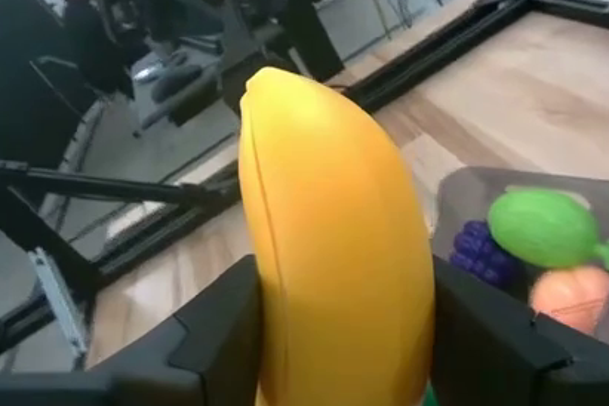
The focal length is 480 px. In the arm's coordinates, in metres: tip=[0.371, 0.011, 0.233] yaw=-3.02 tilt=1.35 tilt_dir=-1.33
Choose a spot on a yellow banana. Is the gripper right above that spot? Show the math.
Yellow banana: at (337, 245)
Where the gripper would land: (338, 268)
Error right in the picture ≈ 0.008 m
Error up in the picture ≈ -0.016 m (measured in the arm's xy plane; from this camera angle, the point appears above the landing spot)
Picture right, in the arm's axes = (cos(yaw), sin(yaw)) = (cos(-3.02), sin(-3.02)) = (-0.993, -0.121)
Picture up, in the arm's axes = (-sin(yaw), cos(yaw)) = (0.121, -0.993)
Move = error right × picture right + error up × picture up = 0.008 × (-0.993, -0.121) + (-0.016) × (0.121, -0.993) = (-0.010, 0.015) m
New position = tip + move = (0.371, 0.011) + (-0.010, 0.015) = (0.361, 0.026) m
Distance to move = √((-0.010)² + 0.015²) = 0.018 m
Lined up (within 0.02 m)? 0.018 < 0.02, so yes
